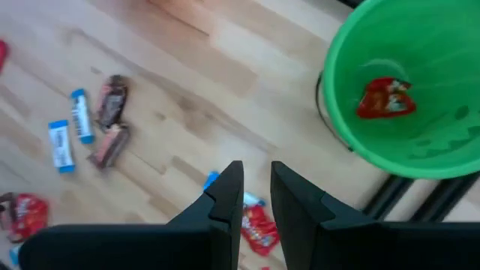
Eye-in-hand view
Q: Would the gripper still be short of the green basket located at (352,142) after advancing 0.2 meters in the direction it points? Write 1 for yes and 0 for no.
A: 0
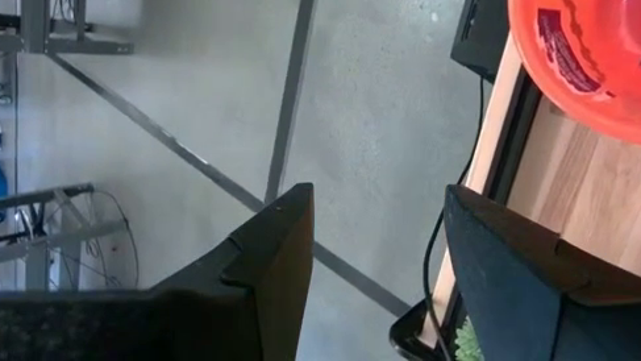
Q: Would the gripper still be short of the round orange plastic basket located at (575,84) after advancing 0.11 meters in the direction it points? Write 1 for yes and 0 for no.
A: 1
